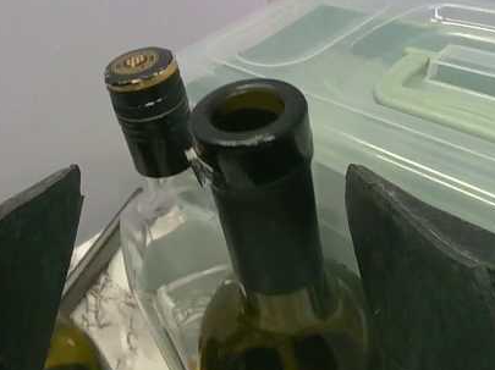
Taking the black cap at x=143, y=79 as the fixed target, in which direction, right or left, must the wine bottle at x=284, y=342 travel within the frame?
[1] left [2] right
1
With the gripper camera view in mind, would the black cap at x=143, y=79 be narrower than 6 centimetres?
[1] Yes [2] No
1
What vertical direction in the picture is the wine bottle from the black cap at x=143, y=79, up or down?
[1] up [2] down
2
